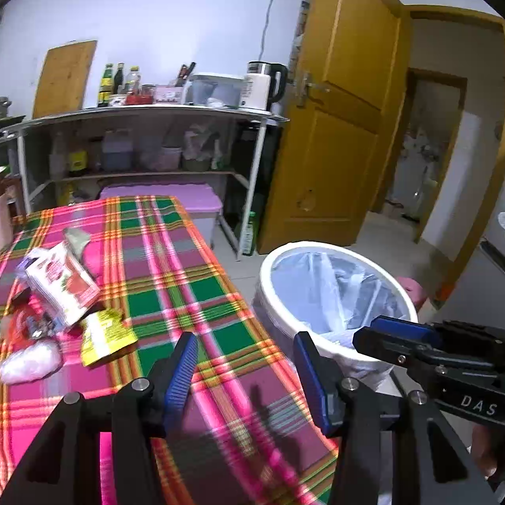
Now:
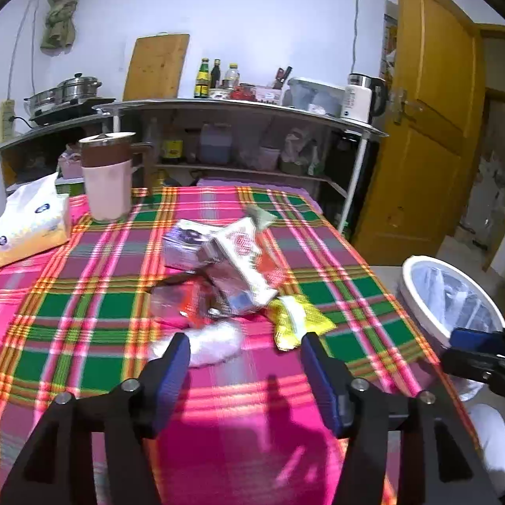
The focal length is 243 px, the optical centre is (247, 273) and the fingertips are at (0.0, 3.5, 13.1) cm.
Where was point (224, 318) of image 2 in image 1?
[42, 338]
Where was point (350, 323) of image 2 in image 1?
[171, 332]
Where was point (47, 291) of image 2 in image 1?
out of view
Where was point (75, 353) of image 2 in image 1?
out of view
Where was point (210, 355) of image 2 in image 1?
[32, 372]
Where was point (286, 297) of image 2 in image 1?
[93, 315]
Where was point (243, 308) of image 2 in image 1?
[61, 328]
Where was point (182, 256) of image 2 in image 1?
[24, 284]
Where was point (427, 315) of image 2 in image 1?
[279, 313]
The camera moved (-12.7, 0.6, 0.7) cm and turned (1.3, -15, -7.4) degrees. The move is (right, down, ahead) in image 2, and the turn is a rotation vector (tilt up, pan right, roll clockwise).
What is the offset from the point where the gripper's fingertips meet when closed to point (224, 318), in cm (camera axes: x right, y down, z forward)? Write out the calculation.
Same point in image 1: (42, 338)
Lens distortion: too large to triangulate
Depth ≈ 18.9 cm
Right of the camera = (x − centre x) × depth ÷ focal length = (224 − 247) × 18.9 ÷ 243 = -1.8 cm
Down from the camera = (y − centre y) × depth ÷ focal length = (318 − 273) × 18.9 ÷ 243 = 3.5 cm
Offset = (right, down, depth) − fingertips = (-1.8, 3.5, 18.9) − (0.0, 3.5, 13.1) = (-1.8, 0.0, 5.8) cm
If I closed now, would that point be between the fingertips? no
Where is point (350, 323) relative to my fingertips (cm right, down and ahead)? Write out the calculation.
Same point in image 1: (171, 332)
Lens distortion: too large to triangulate
Depth ≈ 22.9 cm
Right of the camera ≈ 10.5 cm
Down from the camera ≈ 5.1 cm
Offset = (right, down, depth) − fingertips = (10.5, 5.1, 22.9) − (0.0, 3.5, 13.1) = (10.5, 1.6, 9.8) cm
If I closed now, would that point be between the fingertips? no
